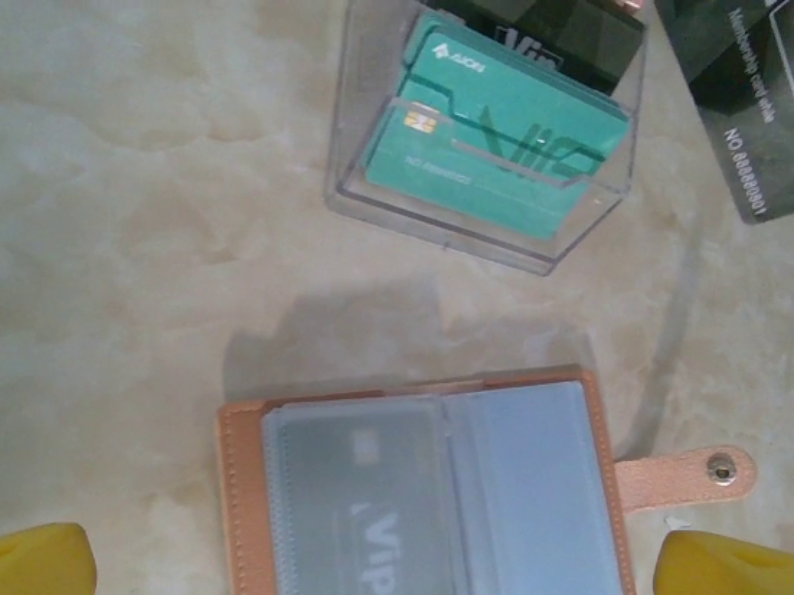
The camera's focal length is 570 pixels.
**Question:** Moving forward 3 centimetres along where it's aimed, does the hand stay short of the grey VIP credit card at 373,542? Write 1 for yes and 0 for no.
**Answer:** 1

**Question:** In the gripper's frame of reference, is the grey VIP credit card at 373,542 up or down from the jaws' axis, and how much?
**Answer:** down 6.1 centimetres

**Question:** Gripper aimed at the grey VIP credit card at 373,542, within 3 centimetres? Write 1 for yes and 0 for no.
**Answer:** 0

